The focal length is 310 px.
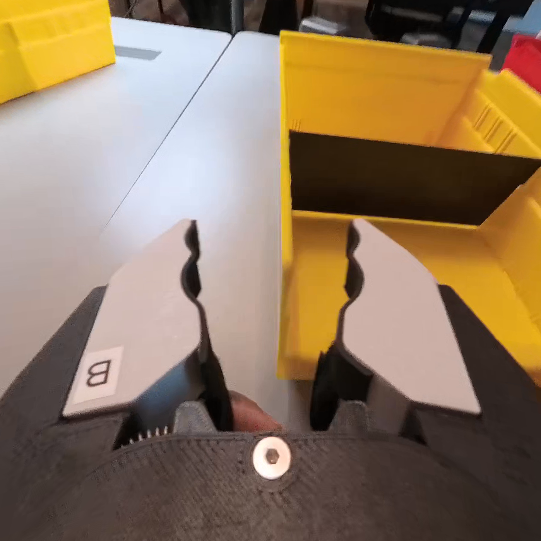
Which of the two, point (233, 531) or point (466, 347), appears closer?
point (233, 531)

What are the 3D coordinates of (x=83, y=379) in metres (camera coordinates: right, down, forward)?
(-0.039, 0.022, 0.068)

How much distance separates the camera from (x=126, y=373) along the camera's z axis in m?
0.069

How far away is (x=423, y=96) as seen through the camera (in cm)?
31.2

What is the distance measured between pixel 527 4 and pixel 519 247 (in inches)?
70.35

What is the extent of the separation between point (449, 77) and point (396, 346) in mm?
345

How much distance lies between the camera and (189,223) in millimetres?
119

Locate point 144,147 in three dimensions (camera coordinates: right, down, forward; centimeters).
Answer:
(-13.6, -13.4, 32.6)

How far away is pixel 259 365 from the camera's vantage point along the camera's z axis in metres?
0.199

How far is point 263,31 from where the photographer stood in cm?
175.7

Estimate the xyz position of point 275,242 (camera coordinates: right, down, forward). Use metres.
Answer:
(0.004, -0.025, 0.260)

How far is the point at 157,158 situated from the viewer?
31.6 cm

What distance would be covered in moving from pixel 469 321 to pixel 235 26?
0.699 meters

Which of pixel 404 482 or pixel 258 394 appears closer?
pixel 404 482

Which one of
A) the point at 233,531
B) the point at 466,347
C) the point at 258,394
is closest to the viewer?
the point at 233,531

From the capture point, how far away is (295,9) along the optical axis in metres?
1.676

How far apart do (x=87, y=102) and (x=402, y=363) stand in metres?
0.458

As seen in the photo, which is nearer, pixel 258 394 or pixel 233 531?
pixel 233 531

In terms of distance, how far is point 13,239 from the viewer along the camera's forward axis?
0.240 metres

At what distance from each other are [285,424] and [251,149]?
0.273 m

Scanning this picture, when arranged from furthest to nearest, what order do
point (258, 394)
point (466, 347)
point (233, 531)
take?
point (258, 394), point (466, 347), point (233, 531)

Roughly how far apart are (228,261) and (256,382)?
0.308ft

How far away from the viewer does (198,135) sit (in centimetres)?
34.8
